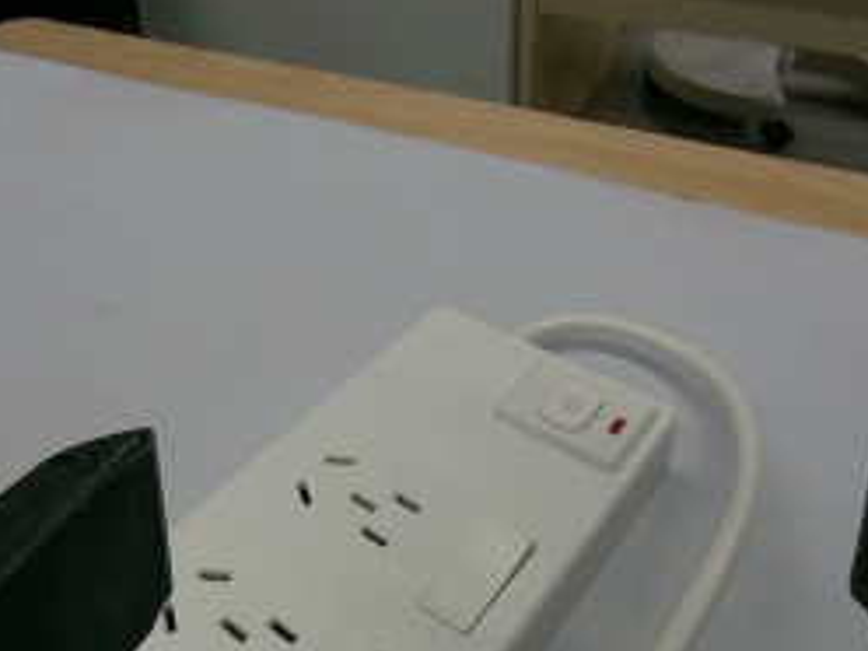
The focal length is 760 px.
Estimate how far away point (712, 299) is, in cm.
28.4
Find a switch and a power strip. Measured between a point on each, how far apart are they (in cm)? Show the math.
Switch: at (463, 593), depth ≈ 17.2 cm
Power strip: at (386, 561), depth ≈ 17.9 cm
Difference across the image ≈ 1.9 cm
Depth difference = 17.9 - 17.2 = 0.7 cm
Total distance = sqrt(difference across the image^2 + depth difference^2) = sqrt(1.9^2 + 0.7^2) = 2.0 cm
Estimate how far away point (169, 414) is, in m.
0.251
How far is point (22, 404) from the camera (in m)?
0.256
